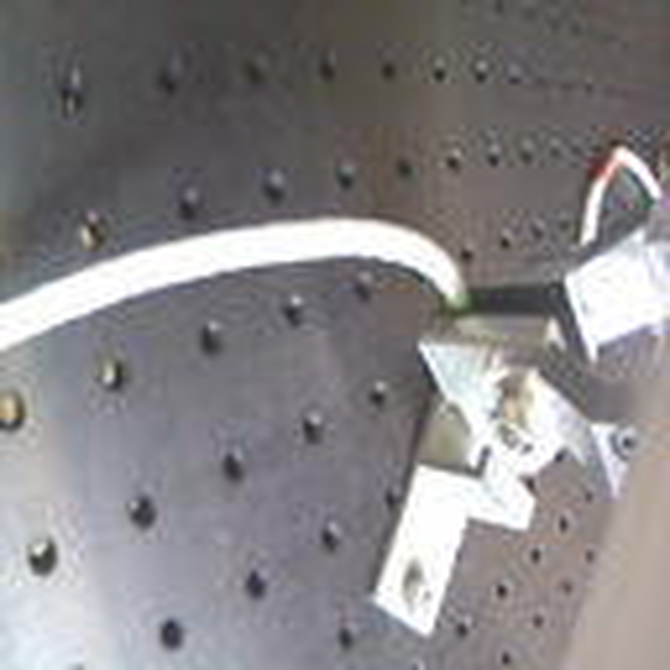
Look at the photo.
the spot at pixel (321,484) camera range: 0.144 metres.
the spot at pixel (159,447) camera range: 0.118 metres.
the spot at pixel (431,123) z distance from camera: 0.175 metres.
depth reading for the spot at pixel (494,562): 0.189 metres.
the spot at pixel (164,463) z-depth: 0.119 metres.
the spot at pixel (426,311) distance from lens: 0.170 metres.
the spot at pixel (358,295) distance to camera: 0.154 metres.
